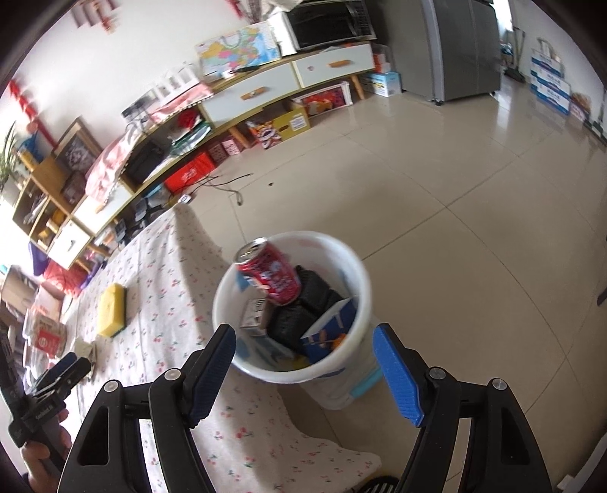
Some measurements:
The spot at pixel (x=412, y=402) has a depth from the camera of 6.4 centimeters.
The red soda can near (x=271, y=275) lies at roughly 27.1 centimeters from the camera.
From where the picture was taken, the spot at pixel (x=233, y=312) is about 29.8 centimeters away.
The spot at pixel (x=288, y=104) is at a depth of 107.9 centimeters.
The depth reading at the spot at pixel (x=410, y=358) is 8.1 centimeters.
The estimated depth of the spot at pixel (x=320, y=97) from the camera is 102.7 centimeters.
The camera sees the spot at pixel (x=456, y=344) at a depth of 42.2 centimeters.
